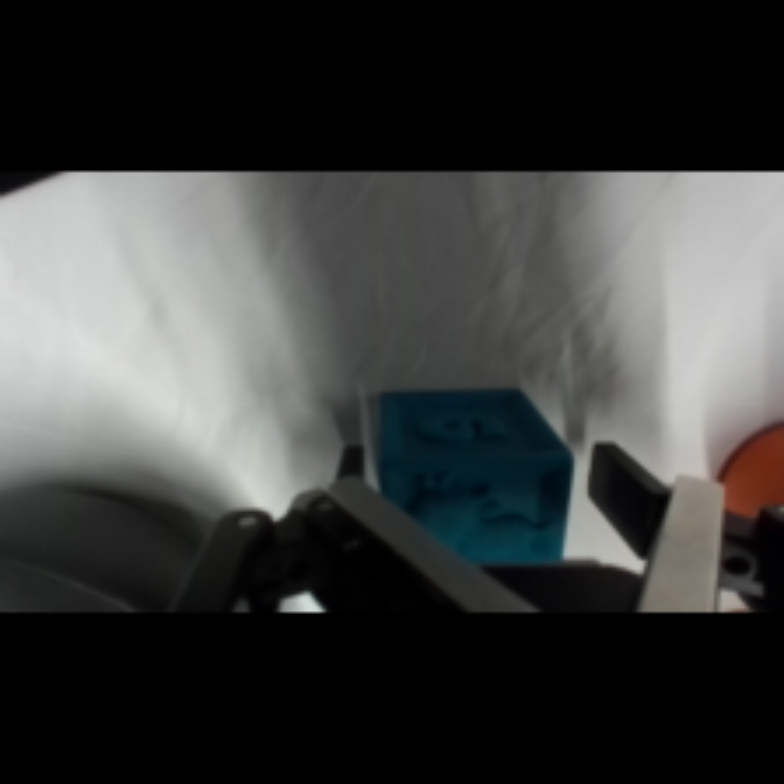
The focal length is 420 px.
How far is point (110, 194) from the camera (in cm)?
14.2
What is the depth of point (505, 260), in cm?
15.0
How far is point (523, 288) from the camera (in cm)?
15.3
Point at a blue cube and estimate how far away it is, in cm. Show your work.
Position in the image: (484, 474)
Edge pixels: (383, 481), (572, 475)
Apparent size = sqrt((572 - 383)^2 + (481 - 475)^2) = 189 px
Physical size ≈ 5.5 cm
Depth = focal length * physical size / apparent size = 420 * 5.5 / 189 = 12.2 cm
